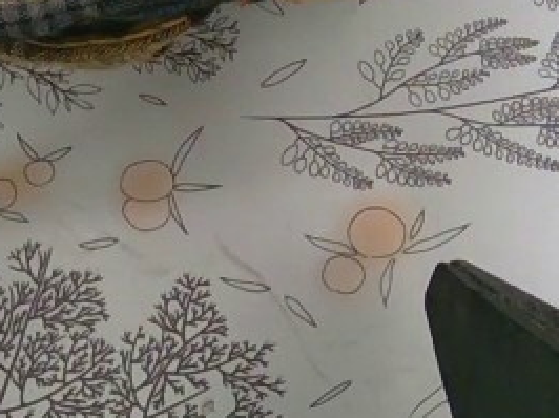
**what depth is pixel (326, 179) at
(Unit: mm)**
It's about 173 mm away.

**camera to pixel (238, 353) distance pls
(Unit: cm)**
The camera is 16.4 cm from pixel (238, 353).

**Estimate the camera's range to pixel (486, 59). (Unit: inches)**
I'd estimate 7.1 in.

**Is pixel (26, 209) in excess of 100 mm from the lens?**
yes

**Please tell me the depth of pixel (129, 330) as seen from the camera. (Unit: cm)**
The depth is 16.3 cm.

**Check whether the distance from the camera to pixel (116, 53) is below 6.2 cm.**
no

